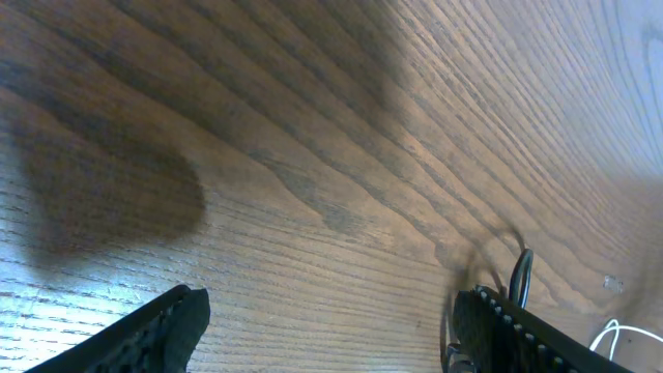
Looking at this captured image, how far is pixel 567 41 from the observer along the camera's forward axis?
0.218 m

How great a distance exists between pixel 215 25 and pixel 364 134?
0.230 feet

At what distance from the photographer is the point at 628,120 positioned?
305mm

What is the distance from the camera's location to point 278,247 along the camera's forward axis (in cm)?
13.5

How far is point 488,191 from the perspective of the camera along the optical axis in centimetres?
20.6

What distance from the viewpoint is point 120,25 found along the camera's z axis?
92 mm

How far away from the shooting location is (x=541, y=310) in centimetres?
29.5

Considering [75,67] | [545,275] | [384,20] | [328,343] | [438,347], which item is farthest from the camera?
[545,275]

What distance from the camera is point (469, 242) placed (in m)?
0.208

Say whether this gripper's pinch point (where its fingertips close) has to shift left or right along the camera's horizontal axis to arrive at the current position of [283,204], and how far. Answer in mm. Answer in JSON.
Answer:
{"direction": "left", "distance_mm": 19}

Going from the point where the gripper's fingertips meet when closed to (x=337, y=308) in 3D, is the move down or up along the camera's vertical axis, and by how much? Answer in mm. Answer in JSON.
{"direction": "down", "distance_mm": 24}

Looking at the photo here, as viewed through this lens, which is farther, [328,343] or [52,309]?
[328,343]

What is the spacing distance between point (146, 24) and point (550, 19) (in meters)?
0.220

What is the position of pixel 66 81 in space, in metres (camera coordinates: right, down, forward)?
(-0.071, -0.028, 0.088)

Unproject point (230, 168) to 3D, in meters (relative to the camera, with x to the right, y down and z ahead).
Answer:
(-0.036, -0.006, 0.117)

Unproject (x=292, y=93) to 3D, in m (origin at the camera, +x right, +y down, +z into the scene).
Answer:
(-0.015, -0.034, 0.123)

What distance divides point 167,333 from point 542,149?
0.807 feet

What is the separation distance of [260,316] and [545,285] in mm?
261

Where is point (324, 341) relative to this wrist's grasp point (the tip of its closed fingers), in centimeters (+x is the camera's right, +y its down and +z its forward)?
(-0.3, 4.0, 6.5)

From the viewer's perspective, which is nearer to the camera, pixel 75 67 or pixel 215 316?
pixel 75 67

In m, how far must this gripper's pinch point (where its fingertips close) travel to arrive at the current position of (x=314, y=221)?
0.050

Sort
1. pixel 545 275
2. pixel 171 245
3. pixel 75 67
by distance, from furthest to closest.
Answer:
pixel 545 275 > pixel 171 245 > pixel 75 67

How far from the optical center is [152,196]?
0.346 feet

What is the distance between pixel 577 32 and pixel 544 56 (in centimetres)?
4.2

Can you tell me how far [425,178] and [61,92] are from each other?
0.147 m

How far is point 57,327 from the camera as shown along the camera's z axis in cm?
9.9

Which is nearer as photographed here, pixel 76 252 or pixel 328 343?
pixel 76 252
